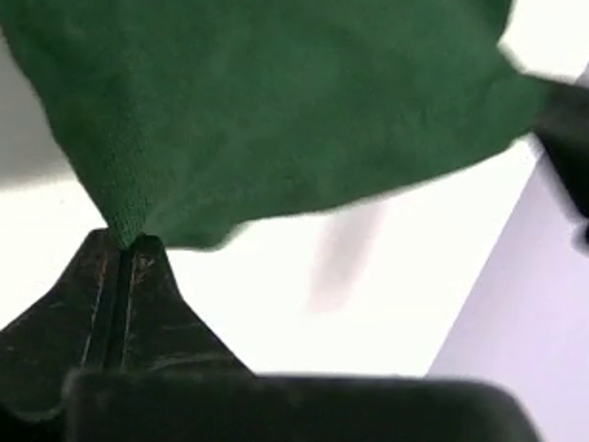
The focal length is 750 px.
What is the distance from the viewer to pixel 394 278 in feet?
1.884

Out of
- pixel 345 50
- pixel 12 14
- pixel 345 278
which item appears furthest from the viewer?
pixel 345 278

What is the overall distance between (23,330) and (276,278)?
0.304 m

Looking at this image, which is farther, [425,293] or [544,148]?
[425,293]

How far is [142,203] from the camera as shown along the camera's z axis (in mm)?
142

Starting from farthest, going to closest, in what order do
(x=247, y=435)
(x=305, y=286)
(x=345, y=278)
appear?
(x=345, y=278)
(x=305, y=286)
(x=247, y=435)

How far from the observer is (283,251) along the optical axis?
38.4 centimetres

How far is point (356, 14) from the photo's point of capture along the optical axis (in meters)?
0.198

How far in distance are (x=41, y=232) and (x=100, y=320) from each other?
0.455 feet

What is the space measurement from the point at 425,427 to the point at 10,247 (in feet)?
0.657

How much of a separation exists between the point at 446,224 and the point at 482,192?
72 millimetres

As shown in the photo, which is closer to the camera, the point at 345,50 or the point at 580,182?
the point at 345,50

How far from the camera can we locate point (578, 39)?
2.336ft

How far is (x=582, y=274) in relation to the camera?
858 mm

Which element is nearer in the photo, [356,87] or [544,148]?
[356,87]

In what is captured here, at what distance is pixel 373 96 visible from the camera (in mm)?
206

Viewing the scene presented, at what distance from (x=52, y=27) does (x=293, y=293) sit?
291 millimetres

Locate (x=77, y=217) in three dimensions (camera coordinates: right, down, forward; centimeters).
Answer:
(-7.0, -0.1, 23.5)

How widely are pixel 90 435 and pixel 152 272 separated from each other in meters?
0.084

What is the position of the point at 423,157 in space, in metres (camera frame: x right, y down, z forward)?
(0.037, -0.019, 0.227)

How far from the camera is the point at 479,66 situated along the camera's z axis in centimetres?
22.4

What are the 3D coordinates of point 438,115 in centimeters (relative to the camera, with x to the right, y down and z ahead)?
(4.0, -3.0, 22.3)

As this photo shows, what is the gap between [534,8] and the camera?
0.547 m
